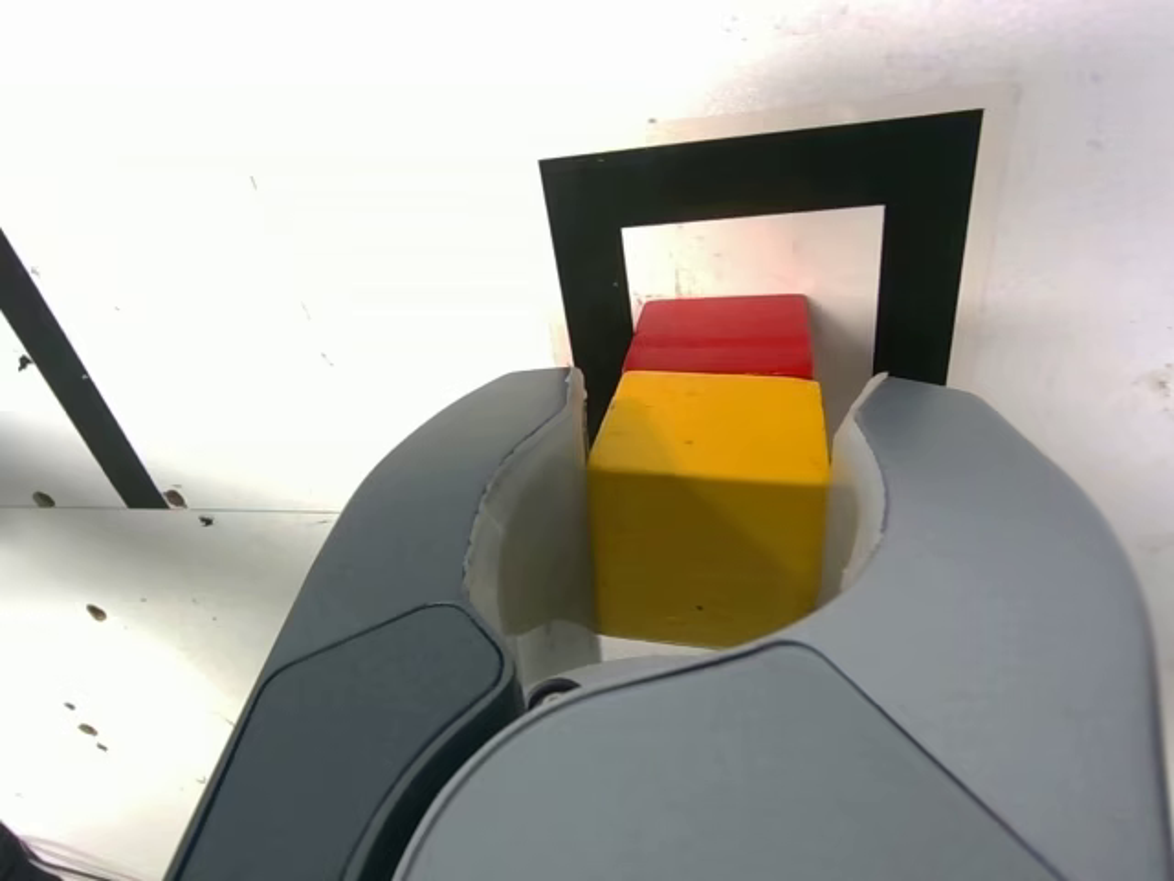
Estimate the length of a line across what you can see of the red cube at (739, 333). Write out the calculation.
Actual size ≈ 4.0 cm
Endpoints: (635, 329), (809, 337)
Size in the image = √((809 − 635)² + (337 − 329)²) = 174 px
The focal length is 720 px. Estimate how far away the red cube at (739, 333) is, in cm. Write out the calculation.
Depth = focal length × actual size ÷ size in the image = 720 × 4.0 ÷ 174 = 16.6 cm
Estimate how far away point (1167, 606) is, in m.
0.204
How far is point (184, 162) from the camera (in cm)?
19.0
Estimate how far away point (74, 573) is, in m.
0.310
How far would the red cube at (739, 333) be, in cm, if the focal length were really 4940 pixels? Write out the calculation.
Depth = focal length × actual size ÷ size in the image = 4940 × 4.0 ÷ 174 = 113.6 cm
